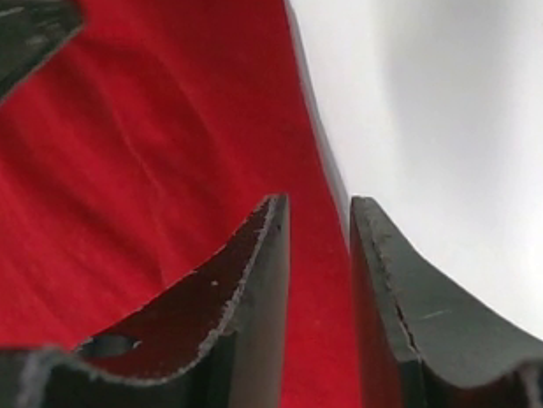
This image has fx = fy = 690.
the spot at pixel (152, 227) depth (from camera) (centimetres): 26
more distant: the spot at pixel (514, 319) or the spot at pixel (32, 282): spot at pixel (32, 282)
the spot at pixel (7, 108) depth beyond the spot at pixel (385, 7) (centimetres): 6
depth reading for the spot at pixel (362, 21) (centimetres): 20
point-to-point distance the spot at pixel (385, 7)–the spot at pixel (208, 71) (centimetres): 6
